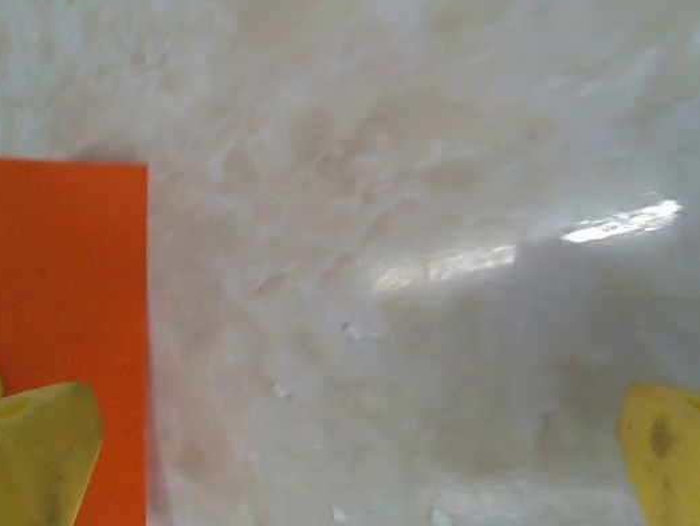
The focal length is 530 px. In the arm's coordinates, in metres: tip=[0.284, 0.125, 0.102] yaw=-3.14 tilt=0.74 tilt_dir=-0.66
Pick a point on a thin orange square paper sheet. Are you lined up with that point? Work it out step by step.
Thin orange square paper sheet: at (38, 243)
Going straight down, the gripper lands at: (526, 314)
Gap right in the image ≈ -0.223 m
Gap up in the image ≈ 0.016 m
Image right, in the arm's axes = (cos(yaw), sin(yaw)) = (cos(-3.14), sin(-3.14)) = (-1.000, -0.002)
Image up, in the arm's axes = (-sin(yaw), cos(yaw)) = (0.002, -1.000)
Move = gap right · image right + gap up · image up = -0.223 · (-1.000, -0.002) + 0.016 · (0.002, -1.000) = (0.223, -0.016) m
Target = tip + move = (0.284, 0.125) + (0.223, -0.016) = (0.507, 0.109) m
Distance to move = √(0.223² + (-0.016)²) = 0.224 m
Lined up (within 0.02 m)? 0.224 ≥ 0.02, so no
